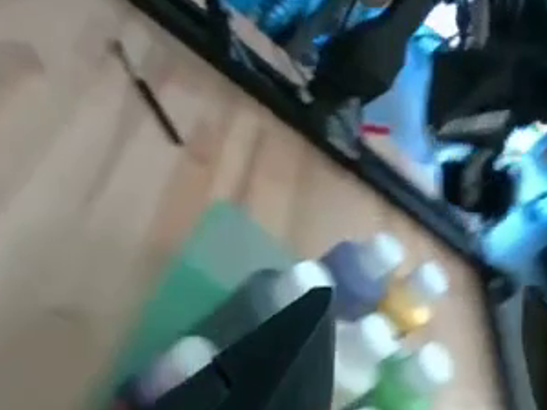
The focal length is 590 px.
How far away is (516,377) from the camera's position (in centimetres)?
74.7

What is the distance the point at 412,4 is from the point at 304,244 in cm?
31.1

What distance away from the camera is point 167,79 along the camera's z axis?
682mm

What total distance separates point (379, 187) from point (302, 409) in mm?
776

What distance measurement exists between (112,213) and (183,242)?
0.065 meters

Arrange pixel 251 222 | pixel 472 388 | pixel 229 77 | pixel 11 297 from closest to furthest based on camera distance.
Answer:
pixel 11 297 → pixel 251 222 → pixel 472 388 → pixel 229 77

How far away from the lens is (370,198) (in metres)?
0.825

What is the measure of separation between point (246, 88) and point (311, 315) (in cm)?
70.6

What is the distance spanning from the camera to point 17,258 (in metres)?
0.432

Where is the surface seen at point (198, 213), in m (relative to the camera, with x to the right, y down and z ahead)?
(-0.066, 0.008, 0.576)

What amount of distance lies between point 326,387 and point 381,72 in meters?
0.669

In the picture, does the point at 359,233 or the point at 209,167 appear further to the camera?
the point at 359,233

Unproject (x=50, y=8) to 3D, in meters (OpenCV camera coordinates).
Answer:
(-0.211, -0.190, 0.628)

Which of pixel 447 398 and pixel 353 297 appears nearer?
pixel 353 297

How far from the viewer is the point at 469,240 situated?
0.913 meters

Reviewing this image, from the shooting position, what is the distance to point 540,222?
406.3 centimetres

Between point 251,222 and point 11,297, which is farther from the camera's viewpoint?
point 251,222

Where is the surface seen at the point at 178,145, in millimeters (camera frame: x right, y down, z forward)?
(-90, -59, 621)

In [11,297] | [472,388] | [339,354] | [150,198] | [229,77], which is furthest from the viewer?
[229,77]

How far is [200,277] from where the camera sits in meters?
0.526

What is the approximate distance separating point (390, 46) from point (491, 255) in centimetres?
40.2

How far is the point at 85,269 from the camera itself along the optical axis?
459 mm

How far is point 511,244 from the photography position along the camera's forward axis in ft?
11.912
